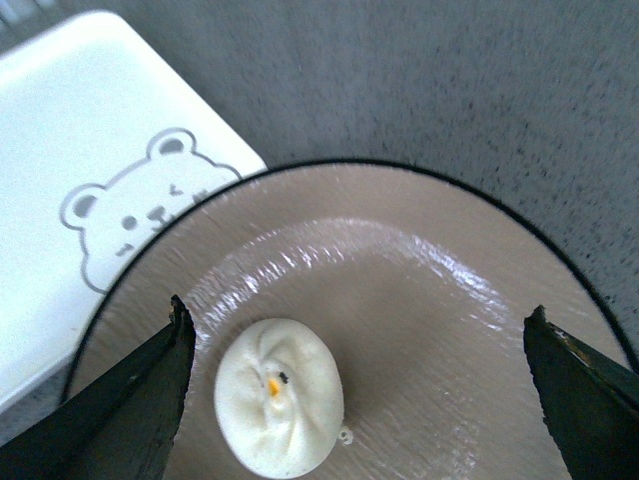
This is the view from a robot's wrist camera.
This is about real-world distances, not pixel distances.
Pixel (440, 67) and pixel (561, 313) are 19.8 cm apart.
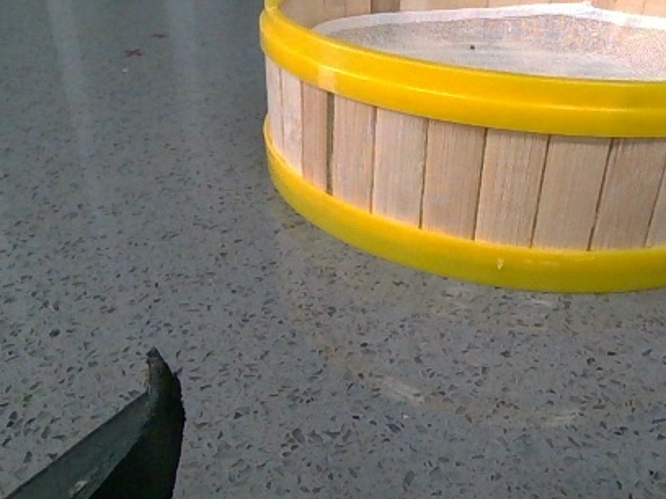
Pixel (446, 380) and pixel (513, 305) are 4.3 cm apart.
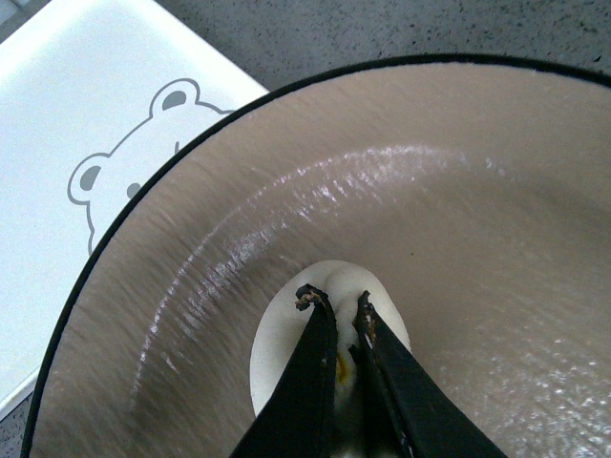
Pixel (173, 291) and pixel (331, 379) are 8.3 cm apart.
